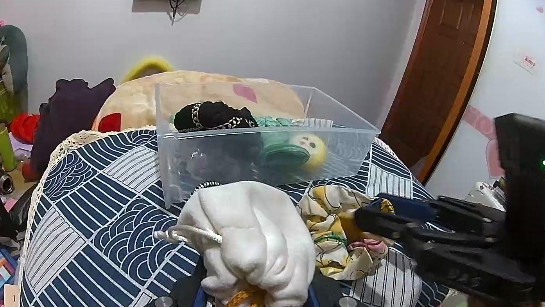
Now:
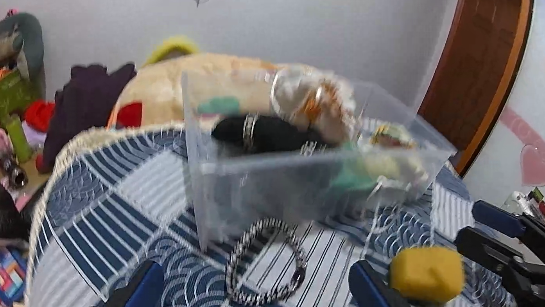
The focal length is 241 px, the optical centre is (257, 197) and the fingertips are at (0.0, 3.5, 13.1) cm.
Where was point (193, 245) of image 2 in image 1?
[160, 205]
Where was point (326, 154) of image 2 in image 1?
[251, 129]
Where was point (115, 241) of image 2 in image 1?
[101, 205]
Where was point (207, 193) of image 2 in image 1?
[169, 162]
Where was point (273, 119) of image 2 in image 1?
[215, 103]
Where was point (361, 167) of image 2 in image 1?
[285, 139]
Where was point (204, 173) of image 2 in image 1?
[165, 142]
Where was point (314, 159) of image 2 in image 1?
[242, 131]
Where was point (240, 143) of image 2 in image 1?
[191, 122]
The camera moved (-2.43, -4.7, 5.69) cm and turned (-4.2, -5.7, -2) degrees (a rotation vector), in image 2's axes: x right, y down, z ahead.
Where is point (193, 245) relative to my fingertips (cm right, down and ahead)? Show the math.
In image 1: (160, 205)
Lens distortion: small
With the camera's turn undone = (160, 205) rotated by (4.2, 5.7, 2) degrees = (187, 184)
Shift in y = 184 - 245 = -61 px
Pixels from centre = 184 - 197 = -13 px
Depth = (focal length * move down - pixels from centre * move ahead) / shift = (241 * (-4.7) - (-13) * 5.69) / (-61) = (-1132.7 - (-73.97)) / (-61) = -1058.73 / (-61) = 17.4 cm
Right of the camera: about -4.8 cm
Down from the camera: about 3.6 cm
Offset = (right, down, depth) - fingertips = (-4.8, 3.6, 17.4) - (0.0, 3.5, 13.1) = (-4.8, 0.1, 4.3) cm
Between the fingers? no
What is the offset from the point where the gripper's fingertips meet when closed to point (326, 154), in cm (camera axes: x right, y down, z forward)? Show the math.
In image 1: (251, 129)
Lens distortion: small
With the camera's turn undone = (251, 129) rotated by (4.2, 5.7, 2) degrees = (278, 109)
Shift in x = 278 - 326 = -48 px
Pixels from centre = 278 - 257 = 21 px
Depth = (focal length * move right - pixels from centre * move ahead) / shift = (241 * (-2.43) - 21 * 5.69) / (-48) = (-585.63 - 119.49) / (-48) = -705.12 / (-48) = 14.7 cm
Right of the camera: about 4.4 cm
Down from the camera: about -2.7 cm
Offset = (right, down, depth) - fingertips = (4.4, -2.7, 14.7) - (0.0, 3.5, 13.1) = (4.4, -6.2, 1.6) cm
Between the fingers? no
